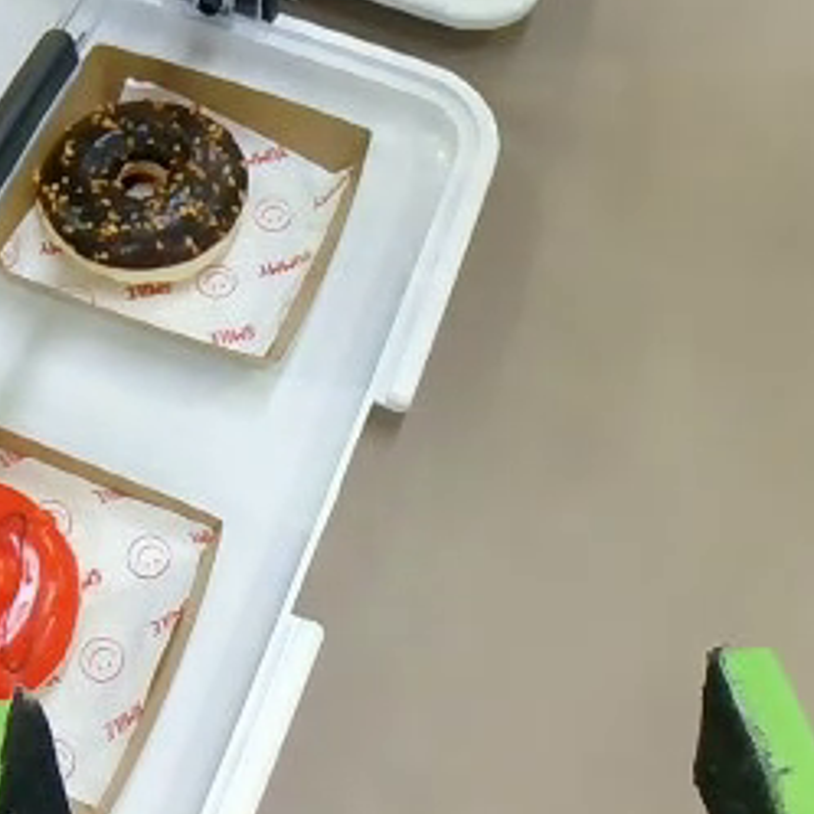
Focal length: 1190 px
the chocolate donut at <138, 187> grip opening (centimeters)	9.1
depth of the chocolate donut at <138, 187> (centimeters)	51.8
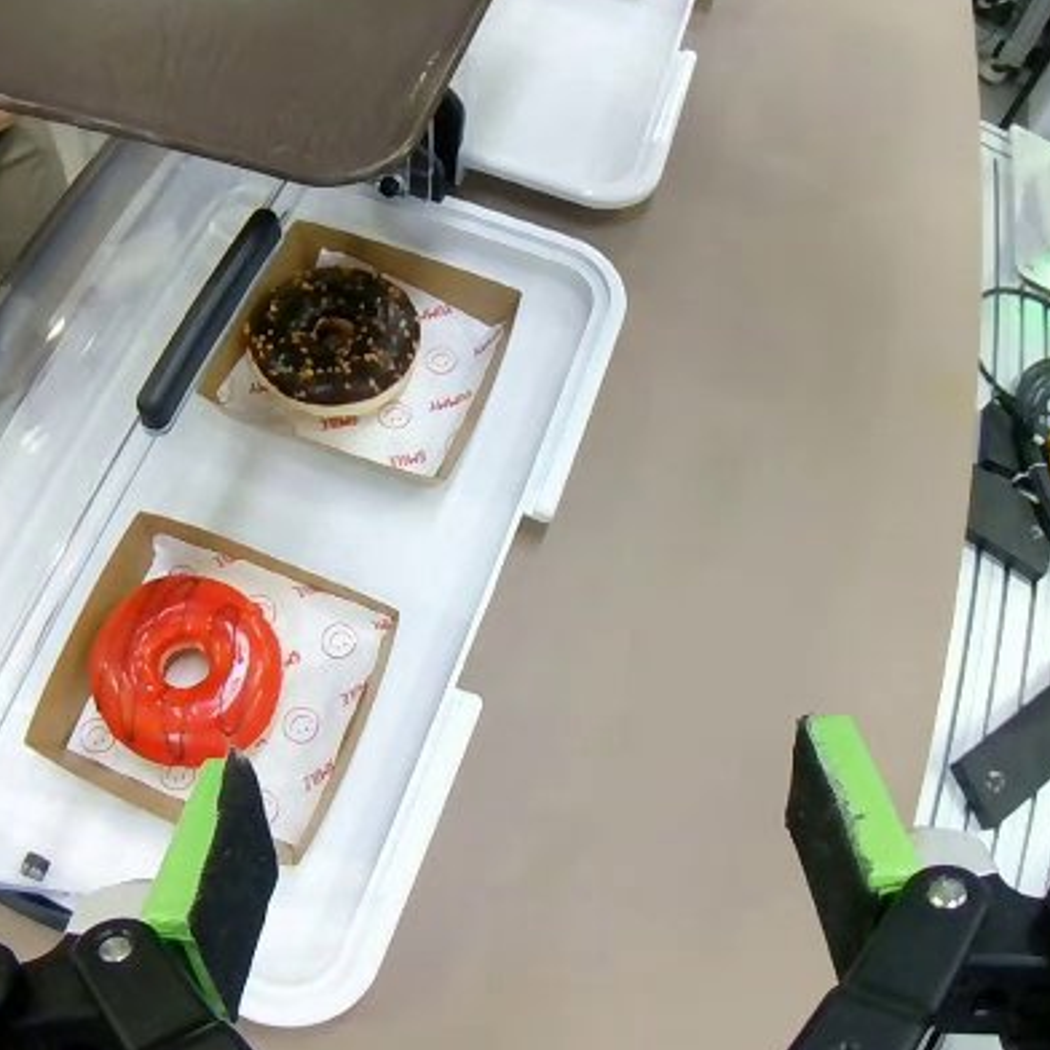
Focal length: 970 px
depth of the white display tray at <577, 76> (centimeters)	68.5
